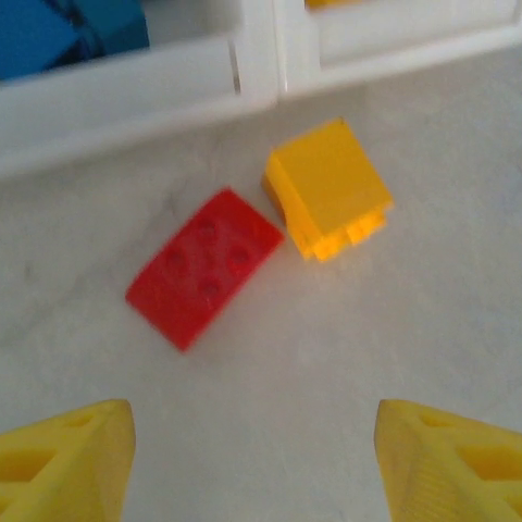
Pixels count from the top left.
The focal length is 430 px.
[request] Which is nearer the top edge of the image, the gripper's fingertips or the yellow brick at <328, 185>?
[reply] The yellow brick at <328, 185>.
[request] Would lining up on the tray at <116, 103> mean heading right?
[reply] No.
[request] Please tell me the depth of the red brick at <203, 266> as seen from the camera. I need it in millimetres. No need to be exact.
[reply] Around 156 millimetres.
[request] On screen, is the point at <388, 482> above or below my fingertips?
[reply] Below.
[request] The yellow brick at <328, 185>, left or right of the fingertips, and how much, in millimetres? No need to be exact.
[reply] Right: 27 millimetres.
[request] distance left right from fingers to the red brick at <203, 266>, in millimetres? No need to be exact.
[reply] Left: 18 millimetres.
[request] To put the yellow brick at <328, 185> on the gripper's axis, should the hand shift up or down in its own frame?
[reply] Up.
